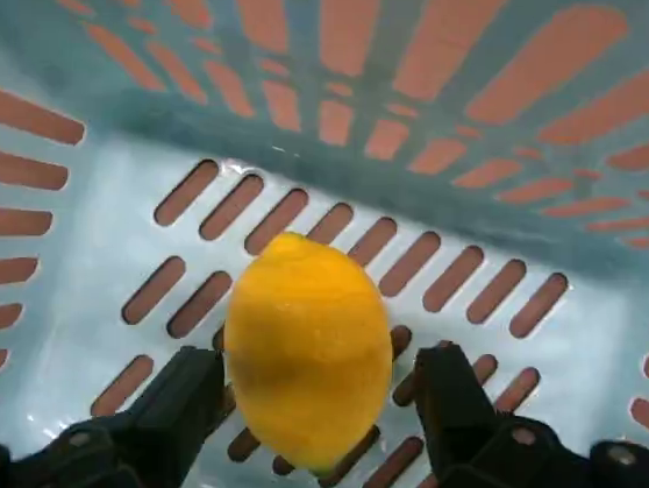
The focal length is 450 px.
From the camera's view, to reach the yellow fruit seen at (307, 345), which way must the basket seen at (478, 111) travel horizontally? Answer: left
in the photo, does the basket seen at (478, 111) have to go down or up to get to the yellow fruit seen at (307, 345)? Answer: down
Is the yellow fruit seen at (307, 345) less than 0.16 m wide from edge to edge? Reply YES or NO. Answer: YES
